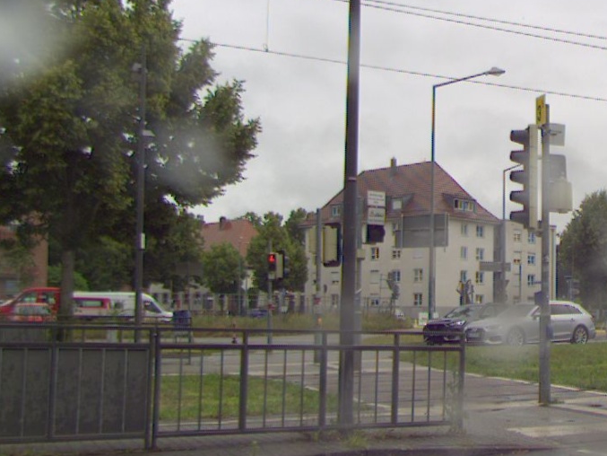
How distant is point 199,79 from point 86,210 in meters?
5.66

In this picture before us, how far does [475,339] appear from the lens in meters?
22.4

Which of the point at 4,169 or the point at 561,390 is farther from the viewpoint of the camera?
the point at 4,169

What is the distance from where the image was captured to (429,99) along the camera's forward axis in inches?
1348

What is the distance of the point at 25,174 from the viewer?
29.9 metres

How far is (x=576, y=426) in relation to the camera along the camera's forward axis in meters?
8.48

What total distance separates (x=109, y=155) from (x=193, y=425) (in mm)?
21260

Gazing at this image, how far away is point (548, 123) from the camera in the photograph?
12.3 meters

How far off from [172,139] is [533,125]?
2127 cm

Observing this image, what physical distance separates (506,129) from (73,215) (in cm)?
2135

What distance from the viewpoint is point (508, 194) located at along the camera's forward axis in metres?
12.0

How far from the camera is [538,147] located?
11863 mm

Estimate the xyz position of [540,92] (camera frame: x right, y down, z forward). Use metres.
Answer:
(3.22, -1.81, 11.84)

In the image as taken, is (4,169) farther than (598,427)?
Yes

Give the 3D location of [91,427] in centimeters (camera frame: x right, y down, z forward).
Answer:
(-159, 150, 739)

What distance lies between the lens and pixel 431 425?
8528mm

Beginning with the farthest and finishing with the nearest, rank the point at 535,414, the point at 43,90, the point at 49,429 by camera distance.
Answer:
the point at 43,90
the point at 535,414
the point at 49,429

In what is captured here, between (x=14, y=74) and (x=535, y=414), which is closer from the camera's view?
(x=535, y=414)

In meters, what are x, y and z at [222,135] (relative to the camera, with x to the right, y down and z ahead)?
(-2.42, -2.90, 30.59)

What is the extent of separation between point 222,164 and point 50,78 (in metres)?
7.12

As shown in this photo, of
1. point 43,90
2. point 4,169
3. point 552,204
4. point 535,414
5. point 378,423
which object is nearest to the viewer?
point 378,423

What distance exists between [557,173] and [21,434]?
7704mm

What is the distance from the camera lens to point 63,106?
2809 cm
